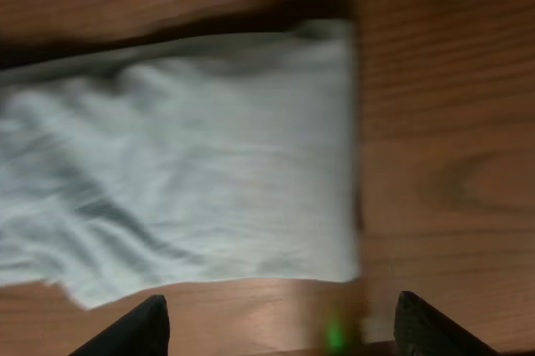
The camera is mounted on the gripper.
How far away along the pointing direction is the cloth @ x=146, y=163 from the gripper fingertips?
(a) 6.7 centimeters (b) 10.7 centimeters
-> b
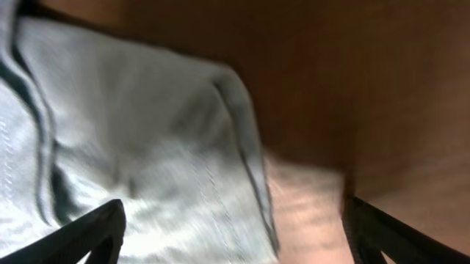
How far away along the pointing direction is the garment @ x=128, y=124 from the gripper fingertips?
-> 1.4 centimeters
